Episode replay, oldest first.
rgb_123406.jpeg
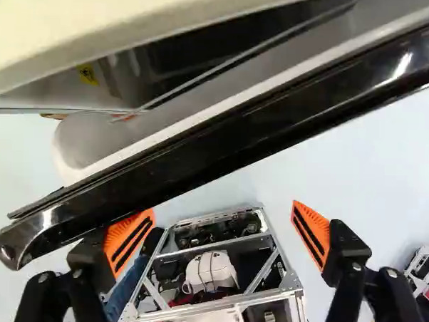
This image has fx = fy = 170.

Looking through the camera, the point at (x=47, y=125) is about 93 cm away.
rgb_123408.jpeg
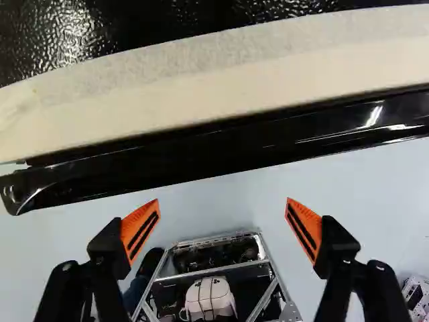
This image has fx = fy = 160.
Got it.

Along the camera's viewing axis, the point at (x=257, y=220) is 96 cm out.
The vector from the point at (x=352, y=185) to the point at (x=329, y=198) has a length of 15 cm.
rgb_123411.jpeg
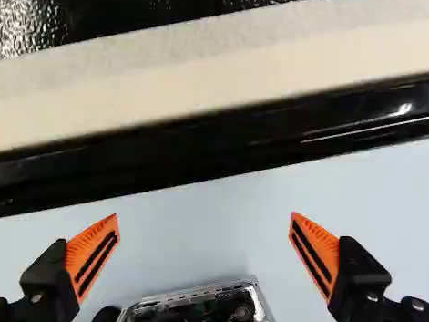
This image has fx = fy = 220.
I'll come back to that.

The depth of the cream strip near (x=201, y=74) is 13 cm.
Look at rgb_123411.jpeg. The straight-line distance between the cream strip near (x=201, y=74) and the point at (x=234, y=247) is 90 cm.
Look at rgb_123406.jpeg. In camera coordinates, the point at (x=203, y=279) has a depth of 56 cm.
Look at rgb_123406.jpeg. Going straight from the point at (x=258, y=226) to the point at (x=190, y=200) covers 41 cm.
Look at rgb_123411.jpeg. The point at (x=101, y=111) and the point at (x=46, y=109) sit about 3 cm from each other.
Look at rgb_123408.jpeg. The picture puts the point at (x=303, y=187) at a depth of 92 cm.
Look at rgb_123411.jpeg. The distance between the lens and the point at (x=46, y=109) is 12 cm.
